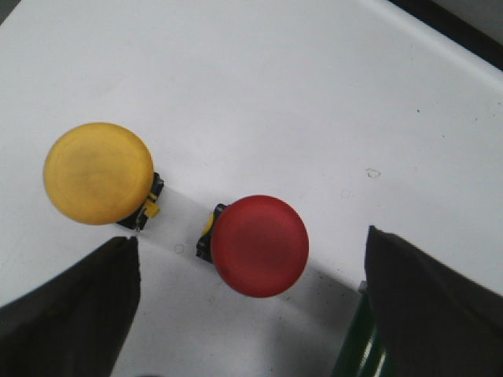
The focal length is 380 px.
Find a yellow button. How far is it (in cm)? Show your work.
Location: (98, 170)
Edges: (98, 122), (98, 224)
Span in pixels = 224 - 122 = 102 px
Physical span ~ 3.8 cm
Depth = focal length * physical span / span in pixels = 380 * 3.8 / 102 = 14.2 cm
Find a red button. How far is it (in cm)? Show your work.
Location: (259, 237)
Edges: (259, 195), (259, 296)
Span in pixels = 296 - 195 = 101 px
Physical span ~ 3.8 cm
Depth = focal length * physical span / span in pixels = 380 * 3.8 / 101 = 14.3 cm
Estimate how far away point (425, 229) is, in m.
0.244
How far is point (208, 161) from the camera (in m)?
0.227
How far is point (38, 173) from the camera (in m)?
0.209
